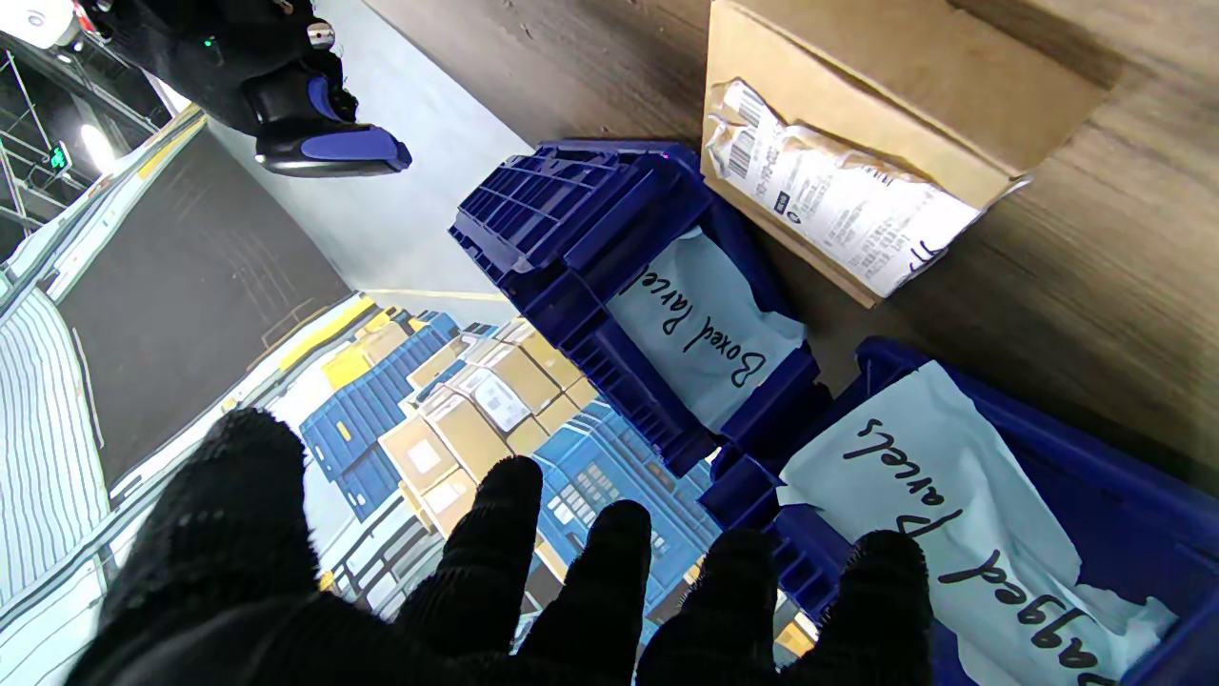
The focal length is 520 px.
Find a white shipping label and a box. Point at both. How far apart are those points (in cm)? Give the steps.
White shipping label: pixel (878, 217), depth ≈ 18.1 cm
Box: pixel (895, 74), depth ≈ 14.1 cm
Gap in the image plane ≈ 3.4 cm
Depth gap = 18.1 − 14.1 = 4.0 cm
Distance = √(gap in the image plane² + depth gap²) = √(3.4² + 4.0²) = 5.2 cm
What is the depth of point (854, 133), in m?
0.162
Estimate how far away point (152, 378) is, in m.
0.729
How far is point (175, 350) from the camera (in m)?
0.741
